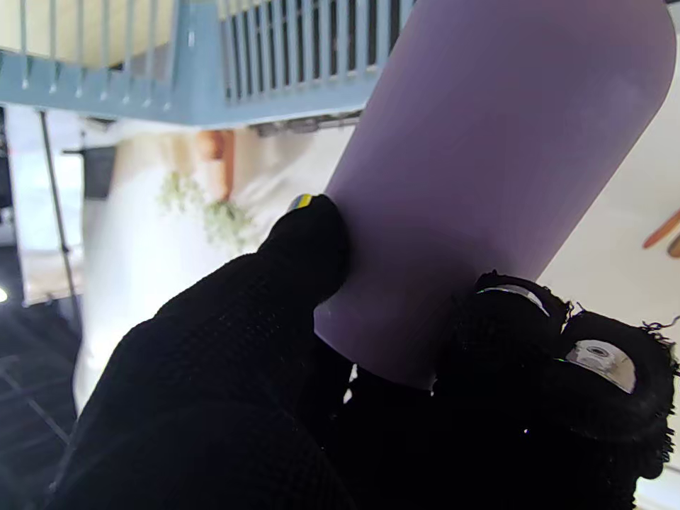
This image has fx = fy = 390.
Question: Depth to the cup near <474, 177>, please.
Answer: It's roughly 3.9 in from the lens.

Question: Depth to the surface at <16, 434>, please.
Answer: It's roughly 119.2 in from the lens.

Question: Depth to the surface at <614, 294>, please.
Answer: It's roughly 13.9 in from the lens.

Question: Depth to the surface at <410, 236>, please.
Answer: It's roughly 4.2 in from the lens.

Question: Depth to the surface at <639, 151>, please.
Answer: It's roughly 13.2 in from the lens.

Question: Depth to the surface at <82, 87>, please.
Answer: It's roughly 14.9 in from the lens.

